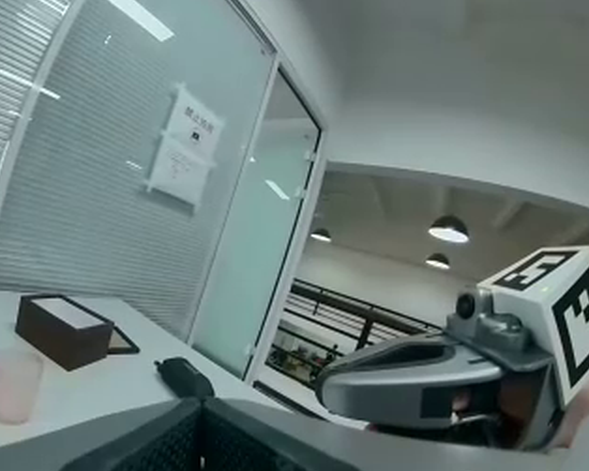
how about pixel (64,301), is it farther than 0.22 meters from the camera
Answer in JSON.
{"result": true}
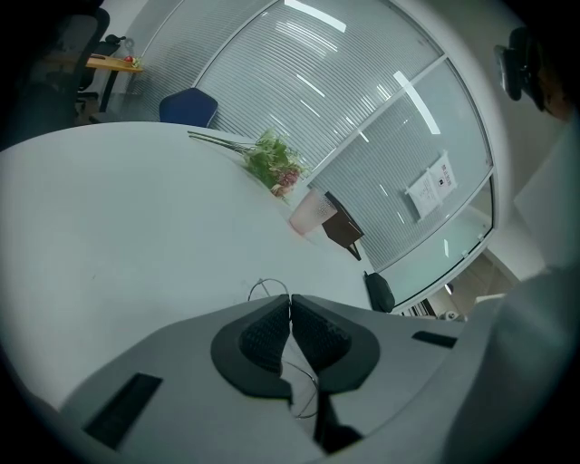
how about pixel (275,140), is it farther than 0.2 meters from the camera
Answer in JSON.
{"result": true}
